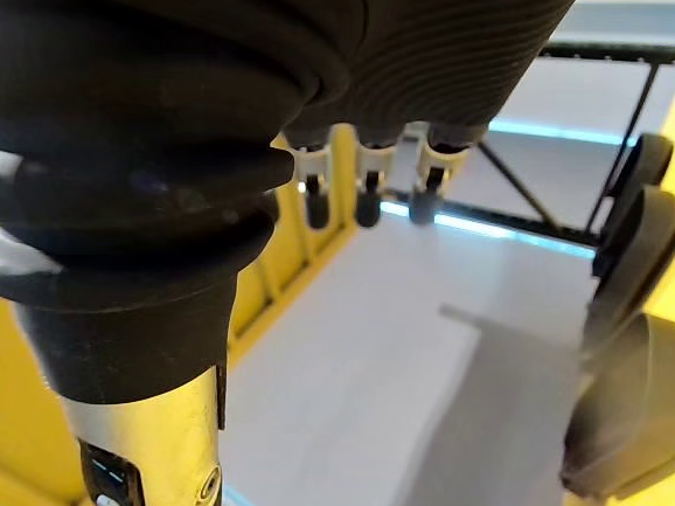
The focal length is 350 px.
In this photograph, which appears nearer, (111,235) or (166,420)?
(111,235)

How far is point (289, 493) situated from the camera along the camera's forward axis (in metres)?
0.846

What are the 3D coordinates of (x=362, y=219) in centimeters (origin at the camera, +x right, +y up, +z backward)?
(1.2, 1.7, -17.9)

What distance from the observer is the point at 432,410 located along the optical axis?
0.977 metres

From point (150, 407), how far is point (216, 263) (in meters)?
0.043

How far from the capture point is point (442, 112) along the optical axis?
8.3 cm

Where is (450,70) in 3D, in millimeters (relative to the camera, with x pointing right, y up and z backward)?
(21, 35, -69)

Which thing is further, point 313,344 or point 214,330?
point 313,344

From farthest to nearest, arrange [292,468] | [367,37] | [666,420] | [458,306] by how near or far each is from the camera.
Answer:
1. [458,306]
2. [292,468]
3. [666,420]
4. [367,37]

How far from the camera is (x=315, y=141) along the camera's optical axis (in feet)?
0.390

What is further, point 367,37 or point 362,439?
point 362,439

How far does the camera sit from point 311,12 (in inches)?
1.94

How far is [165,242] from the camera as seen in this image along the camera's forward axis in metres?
0.065

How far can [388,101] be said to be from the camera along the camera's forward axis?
81 millimetres

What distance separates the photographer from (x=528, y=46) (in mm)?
73

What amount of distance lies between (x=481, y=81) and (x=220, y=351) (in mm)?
85

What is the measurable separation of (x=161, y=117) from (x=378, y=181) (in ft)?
0.373

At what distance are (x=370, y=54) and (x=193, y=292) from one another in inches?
2.16

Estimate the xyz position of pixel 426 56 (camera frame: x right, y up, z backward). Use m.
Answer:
(0.016, 0.035, -0.065)

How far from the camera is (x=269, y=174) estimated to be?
0.218 feet

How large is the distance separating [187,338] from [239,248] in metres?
0.025

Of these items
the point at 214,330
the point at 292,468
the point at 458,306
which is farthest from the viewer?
the point at 458,306

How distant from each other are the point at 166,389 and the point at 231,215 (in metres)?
0.046
